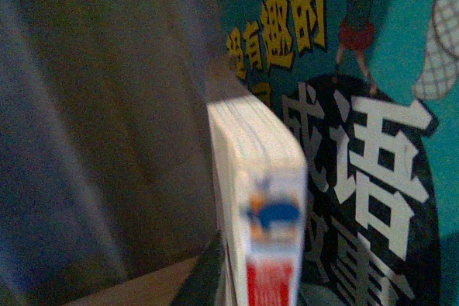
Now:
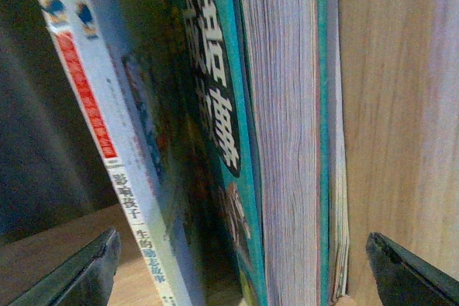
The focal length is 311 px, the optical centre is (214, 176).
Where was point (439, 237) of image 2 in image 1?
out of view
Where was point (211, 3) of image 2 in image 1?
[398, 134]
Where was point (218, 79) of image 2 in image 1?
[372, 230]
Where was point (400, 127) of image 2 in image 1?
out of view
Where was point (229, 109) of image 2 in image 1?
[403, 292]
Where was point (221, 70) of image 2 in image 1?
[393, 229]
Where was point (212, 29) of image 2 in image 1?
[386, 167]
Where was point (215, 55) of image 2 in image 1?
[376, 200]
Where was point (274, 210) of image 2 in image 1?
out of view
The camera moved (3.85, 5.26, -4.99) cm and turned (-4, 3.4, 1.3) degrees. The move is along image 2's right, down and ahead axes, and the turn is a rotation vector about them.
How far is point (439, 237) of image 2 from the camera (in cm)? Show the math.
Same point in image 1: out of view, so can't triangulate
Depth by eye ≈ 13.8 cm
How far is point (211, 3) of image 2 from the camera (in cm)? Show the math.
Same point in image 1: (398, 134)
Lens distortion: small
With the camera's turn undone = (398, 134) rotated by (4, -3.4, -1.3) degrees = (375, 109)
Parallax in x = 375 - 211 = 164 px
Pixels from centre = 375 - 214 = 161 px
Depth = (focal length * move right - pixels from centre * move ahead) / parallax = (311 * 3.85 - 161 * (-4.99)) / 164 = (1197.35 - (-803.39)) / 164 = 2000.74 / 164 = 12.2 cm
